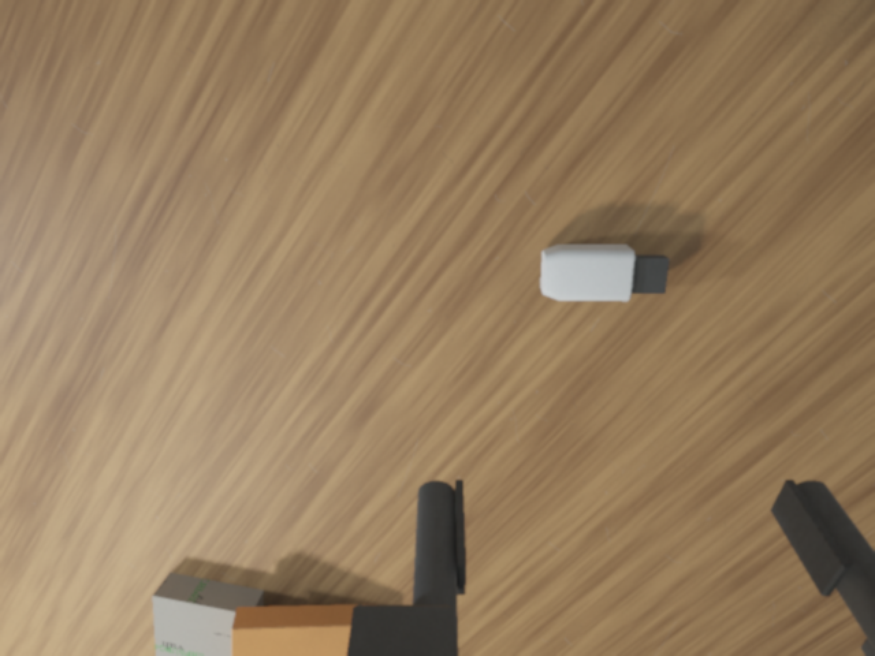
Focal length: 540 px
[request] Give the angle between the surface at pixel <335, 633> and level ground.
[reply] about 14°
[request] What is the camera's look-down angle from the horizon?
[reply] about 70°
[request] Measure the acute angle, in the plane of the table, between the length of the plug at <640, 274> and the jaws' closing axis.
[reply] about 1°
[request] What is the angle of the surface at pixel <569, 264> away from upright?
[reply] about 88°
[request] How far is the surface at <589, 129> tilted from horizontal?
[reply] about 0°
